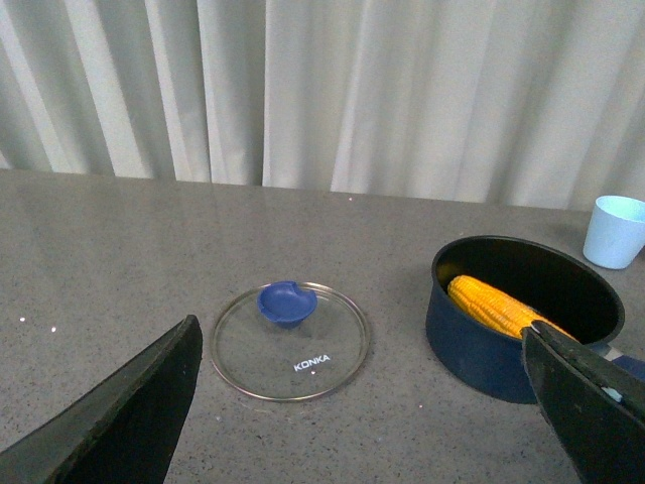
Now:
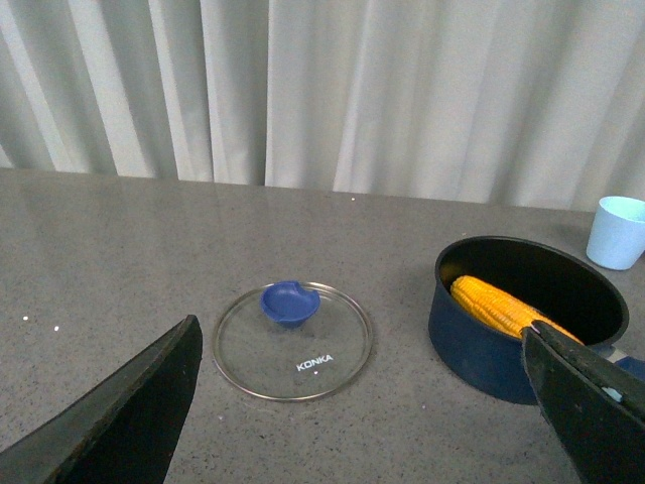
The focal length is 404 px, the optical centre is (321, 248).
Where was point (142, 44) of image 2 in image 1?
[139, 45]
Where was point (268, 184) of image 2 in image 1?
[266, 184]
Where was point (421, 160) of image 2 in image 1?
[419, 160]
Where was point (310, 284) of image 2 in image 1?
[308, 285]
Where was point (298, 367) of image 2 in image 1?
[295, 367]
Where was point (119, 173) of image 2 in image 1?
[116, 174]
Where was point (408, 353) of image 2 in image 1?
[405, 353]
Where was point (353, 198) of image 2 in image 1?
[350, 198]
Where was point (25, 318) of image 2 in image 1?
[22, 319]
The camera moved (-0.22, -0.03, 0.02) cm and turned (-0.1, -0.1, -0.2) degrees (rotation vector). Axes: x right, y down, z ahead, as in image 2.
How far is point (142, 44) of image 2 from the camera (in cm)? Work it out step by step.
Match in image 1: (139, 45)
Lens distortion: small
Corrected for the turn = (139, 45) rotated by (0.1, 0.1, 0.2) degrees = (140, 44)
Parallax in x = 140 − 142 = -2 px, too small to triangulate
Depth by eye ≈ 66.3 cm
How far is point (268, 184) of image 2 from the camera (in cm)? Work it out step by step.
Match in image 1: (266, 184)
Lens distortion: small
Corrected for the turn = (266, 184) rotated by (0.1, 0.1, 0.2) degrees = (267, 183)
Parallax in x = 267 − 268 = -1 px, too small to triangulate
Depth by eye ≈ 76.1 cm
